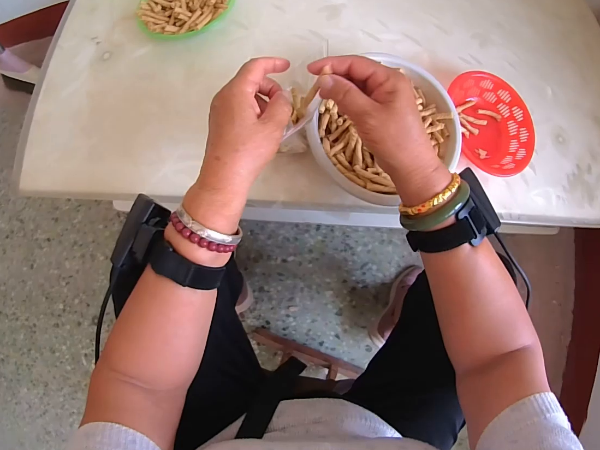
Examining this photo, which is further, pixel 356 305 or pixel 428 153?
pixel 356 305

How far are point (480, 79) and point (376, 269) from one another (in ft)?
1.883

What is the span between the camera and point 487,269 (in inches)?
10.31

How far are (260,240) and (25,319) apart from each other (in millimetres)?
825

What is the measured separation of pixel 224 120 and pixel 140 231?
0.120m

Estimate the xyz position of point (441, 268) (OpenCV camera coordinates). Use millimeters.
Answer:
(130, 41, 290)

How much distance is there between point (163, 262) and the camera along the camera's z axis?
0.842ft

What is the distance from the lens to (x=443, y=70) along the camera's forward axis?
0.471 meters

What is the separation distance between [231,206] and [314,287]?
25.31 inches

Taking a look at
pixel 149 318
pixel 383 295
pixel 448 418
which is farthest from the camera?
pixel 383 295

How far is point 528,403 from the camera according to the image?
20.5 centimetres

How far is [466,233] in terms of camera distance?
0.264 meters

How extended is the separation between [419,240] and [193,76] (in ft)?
1.293

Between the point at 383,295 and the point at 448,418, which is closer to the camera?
the point at 448,418

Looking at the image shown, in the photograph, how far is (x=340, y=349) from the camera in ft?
2.808

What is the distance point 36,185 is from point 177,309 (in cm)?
38.3

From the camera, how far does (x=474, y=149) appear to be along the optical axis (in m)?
0.453

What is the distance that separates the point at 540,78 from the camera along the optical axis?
19.74 inches

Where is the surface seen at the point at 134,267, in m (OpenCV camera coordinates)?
(-0.146, 0.039, 0.271)

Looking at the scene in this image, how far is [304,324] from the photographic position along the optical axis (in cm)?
85.6

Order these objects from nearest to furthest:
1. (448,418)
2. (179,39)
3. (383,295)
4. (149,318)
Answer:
(149,318)
(448,418)
(179,39)
(383,295)

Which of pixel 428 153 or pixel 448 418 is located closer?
pixel 428 153

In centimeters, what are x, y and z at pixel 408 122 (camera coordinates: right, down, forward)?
(8.8, -8.2, 25.2)
